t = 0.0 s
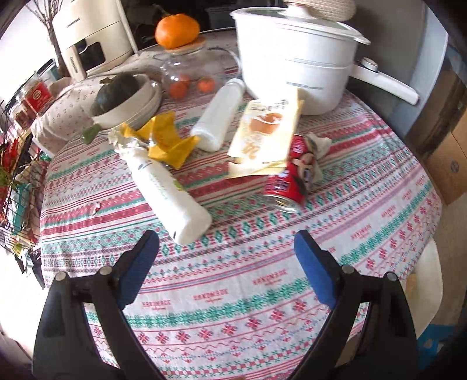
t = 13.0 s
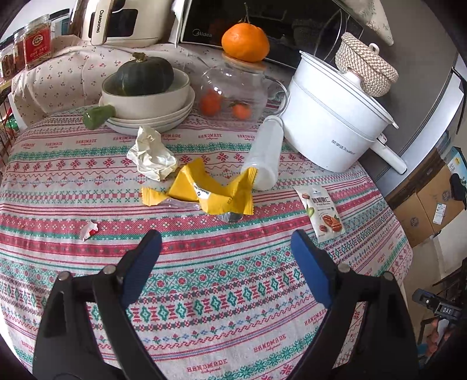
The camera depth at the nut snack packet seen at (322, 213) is 24.0 cm.
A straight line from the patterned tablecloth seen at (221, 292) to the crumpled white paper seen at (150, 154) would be 16.5 cm long.
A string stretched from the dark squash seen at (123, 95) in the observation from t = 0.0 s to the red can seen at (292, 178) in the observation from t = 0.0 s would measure 32.7 cm.
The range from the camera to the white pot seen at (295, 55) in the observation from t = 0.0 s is 18.6 cm.
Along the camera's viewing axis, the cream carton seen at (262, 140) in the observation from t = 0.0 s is 22.2 cm out.
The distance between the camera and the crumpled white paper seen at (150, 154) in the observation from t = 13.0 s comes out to 18.7 cm.
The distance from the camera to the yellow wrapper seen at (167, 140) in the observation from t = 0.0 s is 24.3 cm.
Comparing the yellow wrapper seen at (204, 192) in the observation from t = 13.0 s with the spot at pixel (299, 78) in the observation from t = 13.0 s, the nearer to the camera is the yellow wrapper seen at (204, 192) in the observation from t = 13.0 s.
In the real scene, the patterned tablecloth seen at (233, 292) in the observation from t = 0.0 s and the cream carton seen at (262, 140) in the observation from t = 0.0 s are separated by 18.7 cm, point to point.
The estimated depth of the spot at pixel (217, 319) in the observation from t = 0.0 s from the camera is 16.0 cm.
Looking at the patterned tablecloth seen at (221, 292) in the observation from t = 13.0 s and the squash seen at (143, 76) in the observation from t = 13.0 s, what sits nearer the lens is the patterned tablecloth.
